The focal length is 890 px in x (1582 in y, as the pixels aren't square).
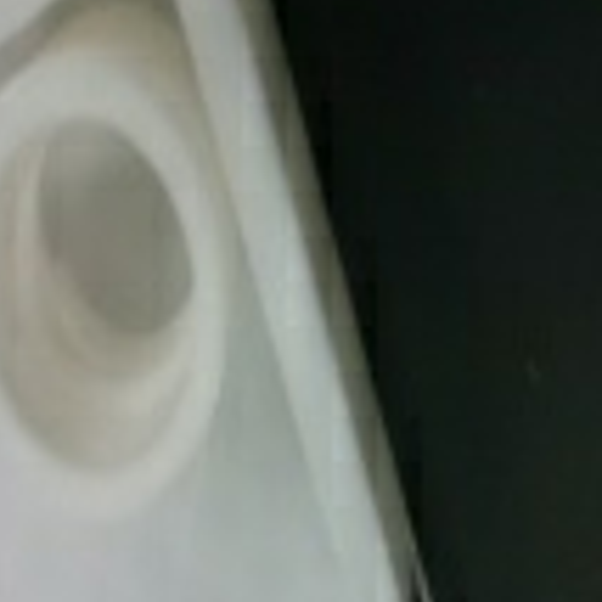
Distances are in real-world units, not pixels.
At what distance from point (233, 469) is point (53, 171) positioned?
0.120 feet

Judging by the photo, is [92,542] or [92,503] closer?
[92,503]

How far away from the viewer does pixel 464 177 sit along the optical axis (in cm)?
13.5

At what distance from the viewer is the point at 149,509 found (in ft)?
0.47

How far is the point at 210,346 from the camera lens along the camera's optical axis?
0.358 ft

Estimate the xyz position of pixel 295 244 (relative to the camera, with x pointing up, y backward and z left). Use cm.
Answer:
(0.4, -10.6, 0.1)

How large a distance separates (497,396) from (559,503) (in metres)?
0.02

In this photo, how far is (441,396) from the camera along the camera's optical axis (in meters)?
0.14

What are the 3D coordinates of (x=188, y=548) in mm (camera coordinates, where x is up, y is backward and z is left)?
(-22, -144, 18)

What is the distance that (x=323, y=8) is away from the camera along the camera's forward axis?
0.431 feet

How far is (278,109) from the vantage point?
113 millimetres

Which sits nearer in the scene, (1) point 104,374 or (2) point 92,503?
(2) point 92,503

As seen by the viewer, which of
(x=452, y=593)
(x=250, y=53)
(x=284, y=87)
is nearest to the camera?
(x=250, y=53)

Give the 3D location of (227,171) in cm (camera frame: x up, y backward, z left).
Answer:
(0.8, -10.5, 0.8)

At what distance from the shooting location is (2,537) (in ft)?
0.47

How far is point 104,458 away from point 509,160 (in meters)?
0.06

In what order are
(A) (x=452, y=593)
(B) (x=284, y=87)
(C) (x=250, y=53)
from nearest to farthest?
(C) (x=250, y=53) < (B) (x=284, y=87) < (A) (x=452, y=593)

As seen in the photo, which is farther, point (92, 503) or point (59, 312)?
point (59, 312)

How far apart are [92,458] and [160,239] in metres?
0.03

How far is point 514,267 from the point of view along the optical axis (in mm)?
137

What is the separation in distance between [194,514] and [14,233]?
0.04m

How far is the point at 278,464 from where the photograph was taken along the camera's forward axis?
0.464ft

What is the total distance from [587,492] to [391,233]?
0.138 feet
